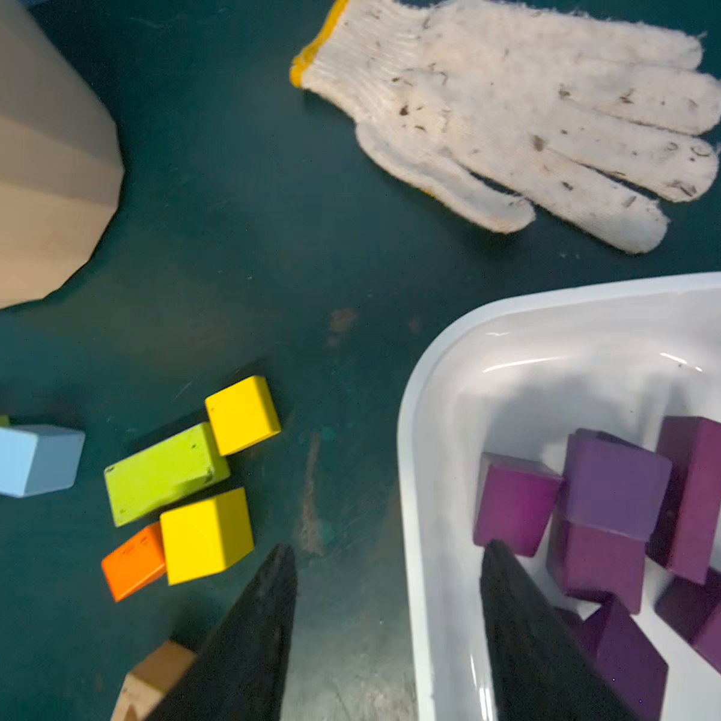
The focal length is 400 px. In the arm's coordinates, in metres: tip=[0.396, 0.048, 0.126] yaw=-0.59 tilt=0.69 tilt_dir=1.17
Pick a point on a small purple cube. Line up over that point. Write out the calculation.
Small purple cube: pixel (521, 486)
Going straight down, the gripper lands at: (402, 524)
Error right in the picture: about 0.046 m
Error up in the picture: about 0.009 m
Picture right, in the arm's axes = (cos(yaw), sin(yaw)) = (cos(-0.59), sin(-0.59)) = (0.831, -0.556)
Picture up, in the arm's axes = (-sin(yaw), cos(yaw)) = (0.556, 0.831)
Move = error right * picture right + error up * picture up = 0.046 * (0.831, -0.556) + 0.009 * (0.556, 0.831) = (0.043, -0.018) m
Target = tip + move = (0.396, 0.048) + (0.043, -0.018) = (0.439, 0.030) m
Length of the move = sqrt(0.043^2 + (-0.018)^2) = 0.047 m
Lined up before moving (within 0.02 m)? 0.047 >= 0.02, so no
